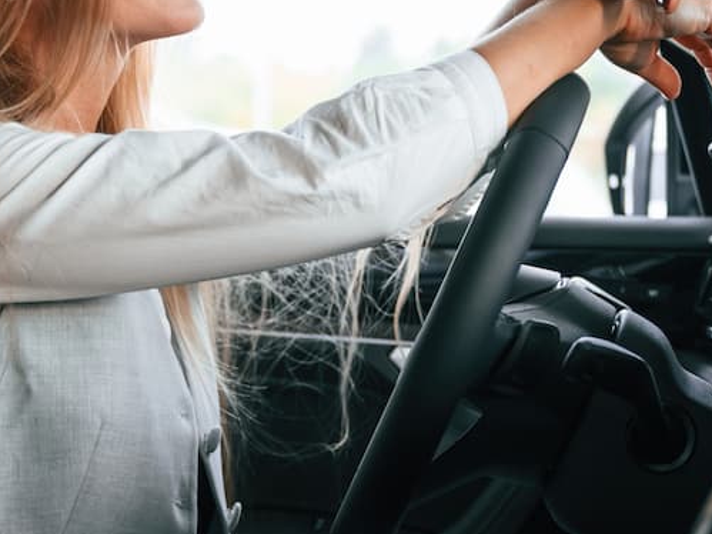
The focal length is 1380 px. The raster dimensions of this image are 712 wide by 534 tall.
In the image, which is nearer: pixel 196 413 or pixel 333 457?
pixel 196 413

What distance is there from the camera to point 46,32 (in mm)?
1147

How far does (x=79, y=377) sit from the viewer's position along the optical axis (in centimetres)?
100

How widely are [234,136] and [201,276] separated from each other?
0.32 ft

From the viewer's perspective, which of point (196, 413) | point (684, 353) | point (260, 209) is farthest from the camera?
point (684, 353)

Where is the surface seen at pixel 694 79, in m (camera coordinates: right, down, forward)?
(0.40, -0.22, 1.61)

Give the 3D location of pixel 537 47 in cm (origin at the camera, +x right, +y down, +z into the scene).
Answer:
(13, -16, 102)

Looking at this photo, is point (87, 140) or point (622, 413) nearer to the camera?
point (87, 140)

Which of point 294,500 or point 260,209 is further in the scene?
point 294,500

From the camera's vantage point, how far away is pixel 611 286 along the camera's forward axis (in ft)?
5.72

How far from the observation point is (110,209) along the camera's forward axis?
0.90 meters

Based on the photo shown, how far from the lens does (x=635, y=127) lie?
6.67 feet

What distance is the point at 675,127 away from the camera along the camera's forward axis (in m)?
1.80

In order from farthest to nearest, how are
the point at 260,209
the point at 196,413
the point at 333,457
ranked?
the point at 333,457, the point at 196,413, the point at 260,209

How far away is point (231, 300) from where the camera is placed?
1.87 meters

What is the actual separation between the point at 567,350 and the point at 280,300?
779 mm

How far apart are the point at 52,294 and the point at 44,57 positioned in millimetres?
277

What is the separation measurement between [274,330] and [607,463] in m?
0.79

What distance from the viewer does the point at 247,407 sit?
196 cm

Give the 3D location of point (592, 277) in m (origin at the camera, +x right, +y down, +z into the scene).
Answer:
(0.31, 0.01, 1.78)

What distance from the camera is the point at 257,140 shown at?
3.05 ft

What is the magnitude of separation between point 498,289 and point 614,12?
24 cm

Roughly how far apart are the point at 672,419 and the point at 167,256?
0.56m
